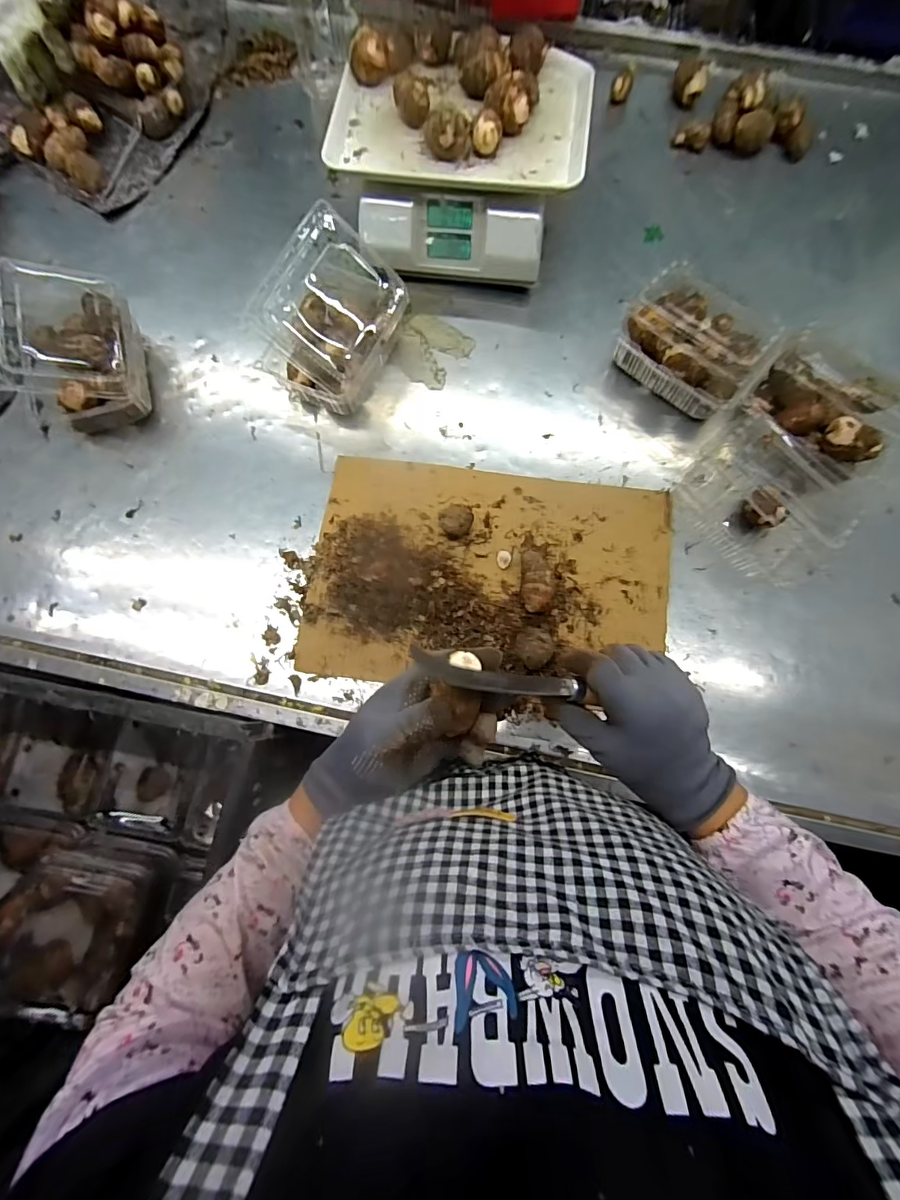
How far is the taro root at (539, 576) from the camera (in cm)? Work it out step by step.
Edge pixels: (538, 547), (536, 614)
Actual span ≈ 7.6 cm
Span in pixels = √((538 - 536)² + (614 - 547)²) = 67 px
Focal length ≈ 470 px
Depth = focal length × actual span / span in pixels = 470 × 7.6 / 67 = 53.3 cm
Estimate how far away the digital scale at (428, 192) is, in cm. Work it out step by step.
Edge pixels: (320, 157), (588, 157)
Actual span ≈ 33.7 cm
Span in pixels = 588 - 320 = 268 px
Depth = focal length × actual span / span in pixels = 470 × 33.7 / 268 = 59.1 cm
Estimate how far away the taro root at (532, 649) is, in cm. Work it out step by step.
Edge pixels: (533, 627), (533, 671)
Actual span ≈ 4.8 cm
Span in pixels = 671 - 627 = 44 px
Depth = focal length × actual span / span in pixels = 470 × 4.8 / 44 = 51.3 cm
